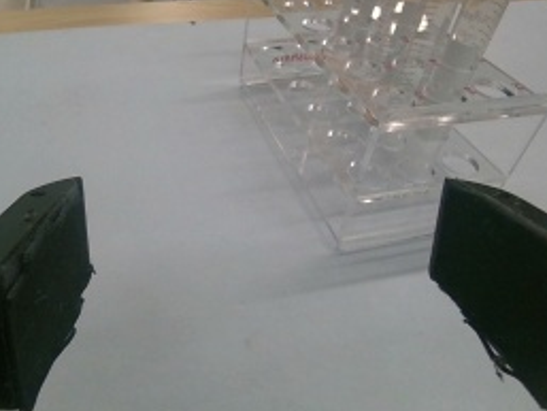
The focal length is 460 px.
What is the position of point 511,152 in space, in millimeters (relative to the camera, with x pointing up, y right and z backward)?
(32, 142, -299)

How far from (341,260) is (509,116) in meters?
0.090

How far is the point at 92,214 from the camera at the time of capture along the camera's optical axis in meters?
0.214

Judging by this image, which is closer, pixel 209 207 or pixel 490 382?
pixel 490 382

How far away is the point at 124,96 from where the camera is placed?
29.1cm

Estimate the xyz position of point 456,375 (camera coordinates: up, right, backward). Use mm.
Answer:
(-64, 68, -185)

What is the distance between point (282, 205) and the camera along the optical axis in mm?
238

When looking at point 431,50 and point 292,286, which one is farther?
point 431,50

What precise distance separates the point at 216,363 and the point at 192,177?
105mm

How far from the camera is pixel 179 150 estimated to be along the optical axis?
0.848 feet

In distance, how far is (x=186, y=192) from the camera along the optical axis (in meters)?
0.234

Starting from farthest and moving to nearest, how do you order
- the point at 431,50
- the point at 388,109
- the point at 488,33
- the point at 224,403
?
the point at 431,50 > the point at 488,33 > the point at 388,109 > the point at 224,403

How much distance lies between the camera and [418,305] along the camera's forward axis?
20.5 cm

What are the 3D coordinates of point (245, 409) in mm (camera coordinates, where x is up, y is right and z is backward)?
(-71, -10, -161)

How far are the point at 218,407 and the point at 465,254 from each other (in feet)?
0.341

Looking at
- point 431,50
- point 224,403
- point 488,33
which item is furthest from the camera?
point 431,50

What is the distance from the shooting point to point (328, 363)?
0.588 feet

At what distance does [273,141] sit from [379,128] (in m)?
0.107

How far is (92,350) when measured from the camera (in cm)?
16.5

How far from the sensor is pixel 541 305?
80mm

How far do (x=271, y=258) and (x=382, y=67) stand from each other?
0.322 feet

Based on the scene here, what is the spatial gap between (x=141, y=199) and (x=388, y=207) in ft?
0.386

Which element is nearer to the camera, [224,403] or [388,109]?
[224,403]
